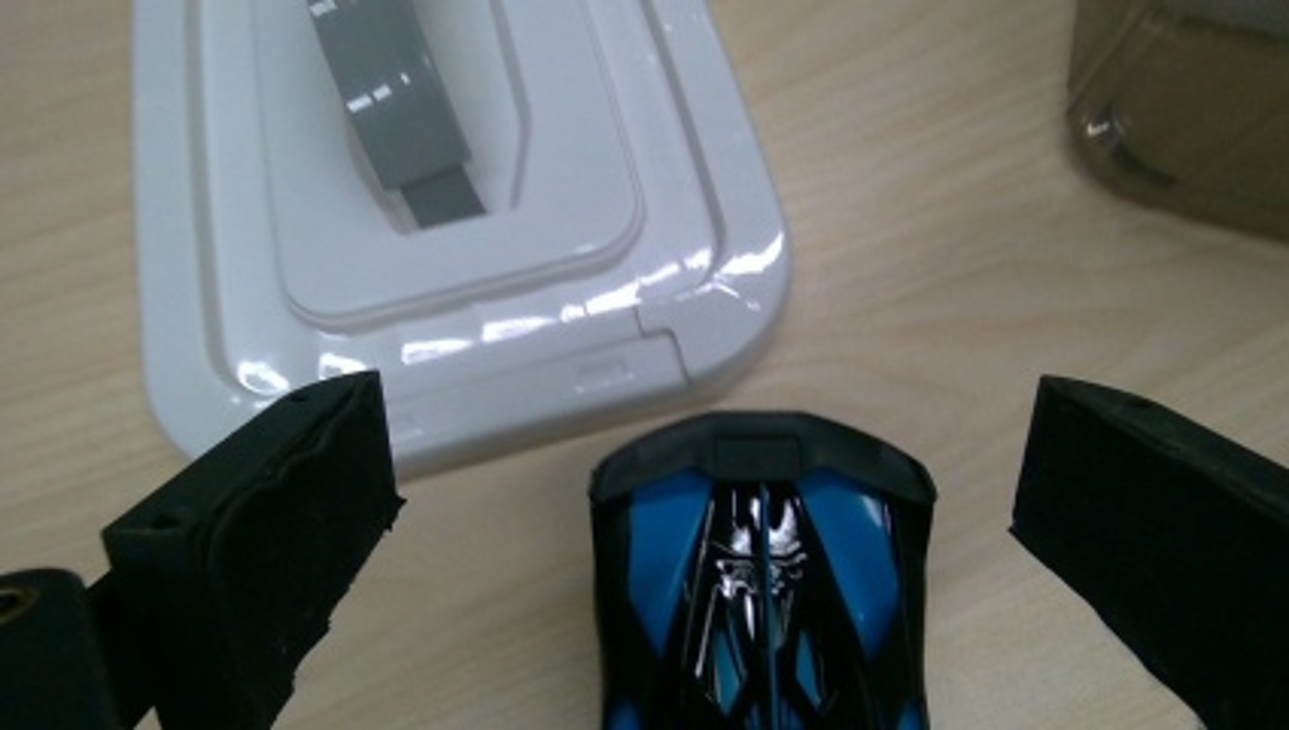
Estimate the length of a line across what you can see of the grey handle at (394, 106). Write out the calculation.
Actual size ≈ 2.4 cm
Edge pixels: (350, 123), (441, 89)
Size in the image = √((441 − 350)² + (123 − 89)²) = 97 px
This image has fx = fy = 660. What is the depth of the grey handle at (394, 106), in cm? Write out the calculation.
Distance from the camera = focal length × actual size ÷ size in the image = 660 × 2.4 ÷ 97 = 16.3 cm
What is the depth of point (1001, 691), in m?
0.147
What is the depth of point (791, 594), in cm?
12.0
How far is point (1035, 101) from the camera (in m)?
0.200
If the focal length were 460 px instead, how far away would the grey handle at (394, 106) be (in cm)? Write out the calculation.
Distance from the camera = focal length × actual size ÷ size in the image = 460 × 2.4 ÷ 97 = 11.4 cm
